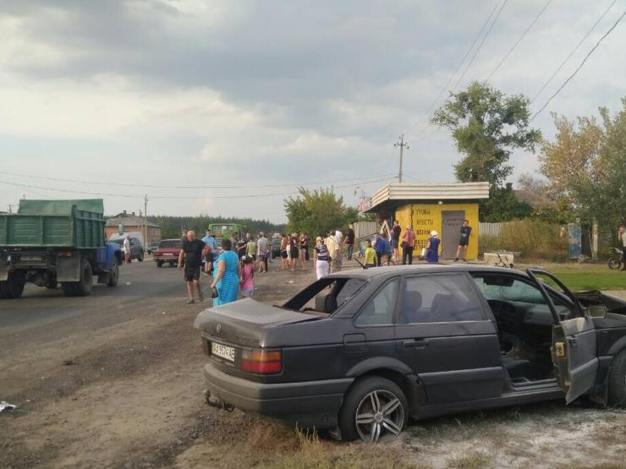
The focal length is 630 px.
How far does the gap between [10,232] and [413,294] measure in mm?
14206

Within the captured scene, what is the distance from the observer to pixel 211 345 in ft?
17.8

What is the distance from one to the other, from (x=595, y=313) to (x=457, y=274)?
1.37 m

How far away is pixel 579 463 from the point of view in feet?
14.2

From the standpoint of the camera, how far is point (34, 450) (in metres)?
5.15

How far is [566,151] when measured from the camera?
144 feet

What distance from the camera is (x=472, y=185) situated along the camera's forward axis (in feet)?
95.8

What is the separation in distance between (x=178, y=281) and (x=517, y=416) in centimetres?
1925

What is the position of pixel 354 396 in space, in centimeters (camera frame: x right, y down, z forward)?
(32, 124, 474)

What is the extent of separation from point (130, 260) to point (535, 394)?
133 ft

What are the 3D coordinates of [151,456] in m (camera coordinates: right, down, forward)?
(-1.28, 1.76, 4.95)

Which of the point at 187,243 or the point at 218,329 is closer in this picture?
the point at 218,329

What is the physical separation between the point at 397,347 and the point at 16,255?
14.4m

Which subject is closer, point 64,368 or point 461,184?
point 64,368

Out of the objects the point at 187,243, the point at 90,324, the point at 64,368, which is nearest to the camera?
the point at 64,368

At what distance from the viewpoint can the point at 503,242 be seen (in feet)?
103

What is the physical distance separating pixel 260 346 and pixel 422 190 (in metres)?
25.7

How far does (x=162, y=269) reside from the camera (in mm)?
33542

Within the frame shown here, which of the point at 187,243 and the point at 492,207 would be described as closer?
the point at 187,243

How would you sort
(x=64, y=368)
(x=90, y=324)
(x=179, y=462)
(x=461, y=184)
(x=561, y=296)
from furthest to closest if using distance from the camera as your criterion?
1. (x=461, y=184)
2. (x=90, y=324)
3. (x=64, y=368)
4. (x=561, y=296)
5. (x=179, y=462)

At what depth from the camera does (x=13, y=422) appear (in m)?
5.91

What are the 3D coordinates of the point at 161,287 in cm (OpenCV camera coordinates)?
(-497, 177, 2087)

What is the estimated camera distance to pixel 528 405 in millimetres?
5914
